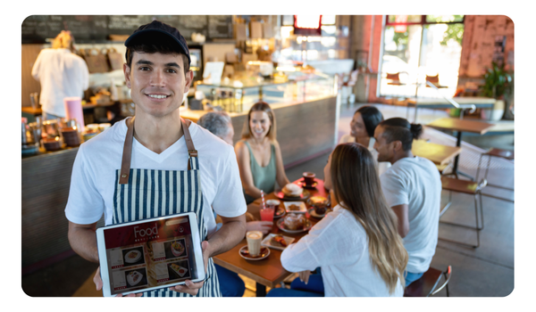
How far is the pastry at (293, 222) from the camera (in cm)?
243.8
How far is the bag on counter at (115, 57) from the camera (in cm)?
634.8
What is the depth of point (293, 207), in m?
2.799
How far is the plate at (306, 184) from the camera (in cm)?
327.2
